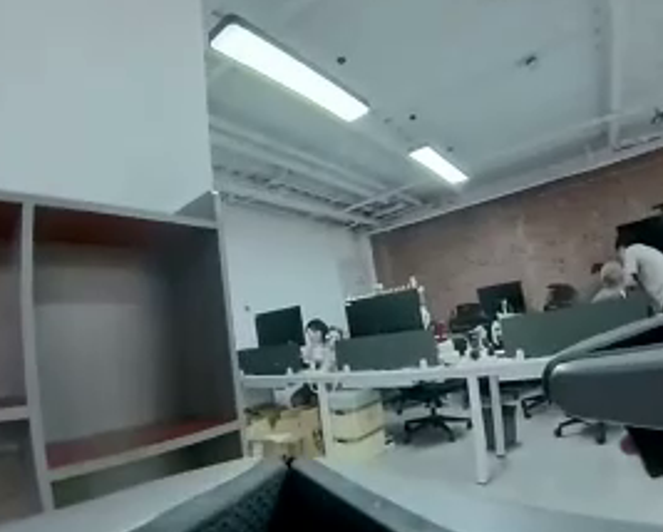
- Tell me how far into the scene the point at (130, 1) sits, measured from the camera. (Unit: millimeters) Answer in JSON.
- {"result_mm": 581}
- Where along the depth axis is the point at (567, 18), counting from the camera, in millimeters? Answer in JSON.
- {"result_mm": 2054}
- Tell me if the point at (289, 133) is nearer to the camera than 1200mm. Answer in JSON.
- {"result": false}
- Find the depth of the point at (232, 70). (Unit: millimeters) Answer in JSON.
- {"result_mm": 2145}
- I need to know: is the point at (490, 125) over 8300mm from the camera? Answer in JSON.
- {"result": false}
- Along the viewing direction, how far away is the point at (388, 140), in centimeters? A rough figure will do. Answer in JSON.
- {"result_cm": 336}
